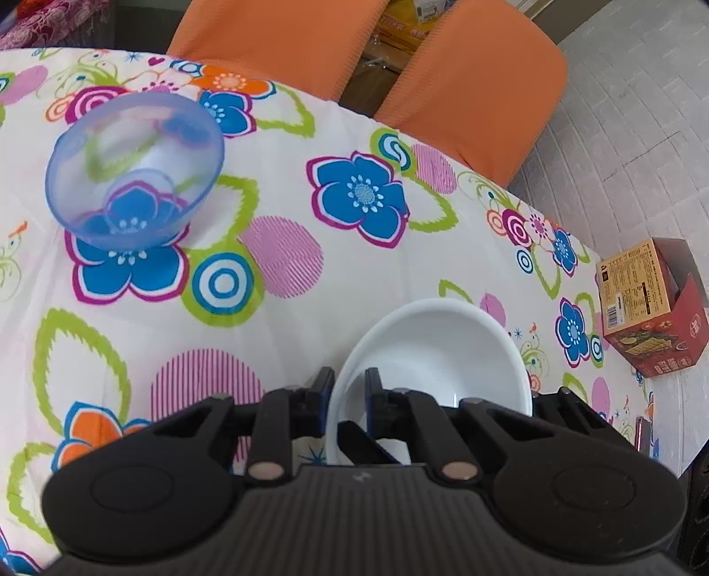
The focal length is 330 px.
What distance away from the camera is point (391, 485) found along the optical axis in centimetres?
5.6

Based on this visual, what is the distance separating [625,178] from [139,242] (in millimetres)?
864

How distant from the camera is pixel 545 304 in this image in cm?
31.0

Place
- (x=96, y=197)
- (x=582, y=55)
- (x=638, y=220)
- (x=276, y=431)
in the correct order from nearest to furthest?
(x=276, y=431), (x=96, y=197), (x=638, y=220), (x=582, y=55)

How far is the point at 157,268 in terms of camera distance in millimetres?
154

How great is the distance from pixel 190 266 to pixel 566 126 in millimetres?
1007

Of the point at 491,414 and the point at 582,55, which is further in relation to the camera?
the point at 582,55

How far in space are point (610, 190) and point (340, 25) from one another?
2.259 feet

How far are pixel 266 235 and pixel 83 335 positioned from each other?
0.124m

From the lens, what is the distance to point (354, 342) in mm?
196

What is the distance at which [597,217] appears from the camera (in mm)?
629

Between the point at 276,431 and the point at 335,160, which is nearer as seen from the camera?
the point at 276,431

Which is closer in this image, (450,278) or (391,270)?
(391,270)

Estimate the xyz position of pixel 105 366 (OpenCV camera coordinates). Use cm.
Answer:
(-13.2, 3.6, 12.5)

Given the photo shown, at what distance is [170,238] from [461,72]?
668mm

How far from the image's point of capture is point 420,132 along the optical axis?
670 millimetres

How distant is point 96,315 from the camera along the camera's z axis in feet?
0.424

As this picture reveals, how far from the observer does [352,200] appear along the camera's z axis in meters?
0.231

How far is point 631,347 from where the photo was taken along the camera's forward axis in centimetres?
36.3

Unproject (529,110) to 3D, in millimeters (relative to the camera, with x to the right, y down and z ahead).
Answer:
(383, -434, 621)

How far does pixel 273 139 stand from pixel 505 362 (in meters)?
0.212

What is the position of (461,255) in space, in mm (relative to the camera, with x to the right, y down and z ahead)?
(80, -33, 268)

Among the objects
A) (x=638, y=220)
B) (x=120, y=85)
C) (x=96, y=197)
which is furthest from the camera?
(x=638, y=220)
